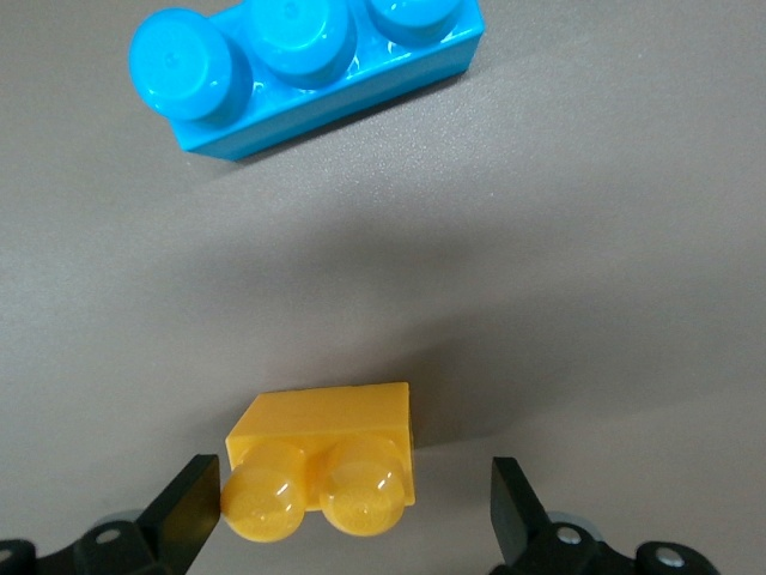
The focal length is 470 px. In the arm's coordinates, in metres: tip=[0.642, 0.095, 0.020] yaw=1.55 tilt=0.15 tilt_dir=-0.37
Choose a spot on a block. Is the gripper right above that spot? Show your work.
Block: pixel (245, 78)
Spot straight below the gripper: (357, 468)
Error right in the image: about -0.025 m
Error up in the image: about 0.127 m
Image right, in the arm's axes = (cos(yaw), sin(yaw)) = (cos(1.55), sin(1.55)) = (0.021, 1.000)
Image up, in the arm's axes = (-sin(yaw), cos(yaw)) = (-1.000, 0.021)
Move = error right * image right + error up * image up = -0.025 * (0.021, 1.000) + 0.127 * (-1.000, 0.021) = (-0.128, -0.022) m
Goal = tip + move = (0.642, 0.095) + (-0.128, -0.022) = (0.514, 0.073) m
Length of the move = sqrt((-0.128)^2 + (-0.022)^2) = 0.130 m
Lined up (within 0.02 m)? 0.130 >= 0.02, so no
